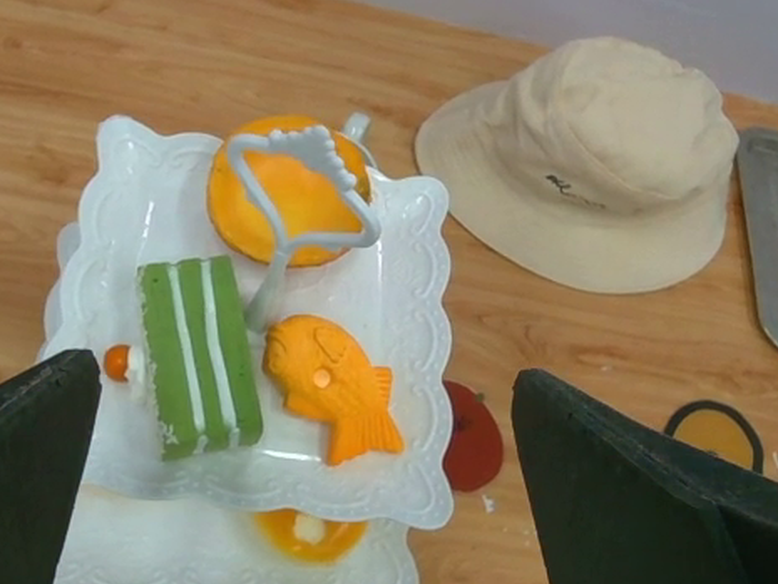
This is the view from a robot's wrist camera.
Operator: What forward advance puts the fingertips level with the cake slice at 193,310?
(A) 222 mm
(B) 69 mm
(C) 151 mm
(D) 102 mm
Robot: (B) 69 mm
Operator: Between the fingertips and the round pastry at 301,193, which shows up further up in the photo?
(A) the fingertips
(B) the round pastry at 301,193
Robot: (B) the round pastry at 301,193
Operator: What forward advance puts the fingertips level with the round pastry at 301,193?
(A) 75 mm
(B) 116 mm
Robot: (B) 116 mm
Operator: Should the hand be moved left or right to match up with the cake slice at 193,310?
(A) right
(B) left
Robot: (B) left
